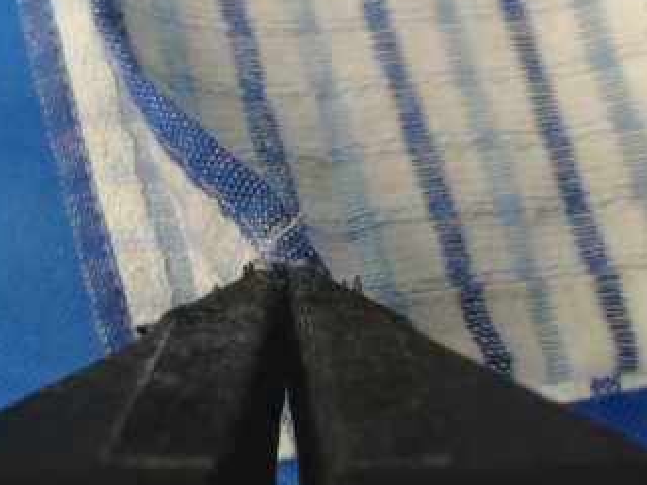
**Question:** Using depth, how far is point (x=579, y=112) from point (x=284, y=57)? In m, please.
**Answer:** approximately 0.053 meters

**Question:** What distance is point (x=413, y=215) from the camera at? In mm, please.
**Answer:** approximately 224 millimeters

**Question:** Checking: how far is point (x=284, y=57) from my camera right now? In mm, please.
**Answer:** approximately 233 millimeters

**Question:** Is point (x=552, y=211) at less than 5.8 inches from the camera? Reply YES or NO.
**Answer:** NO

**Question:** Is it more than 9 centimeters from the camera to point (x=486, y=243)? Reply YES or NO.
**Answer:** YES

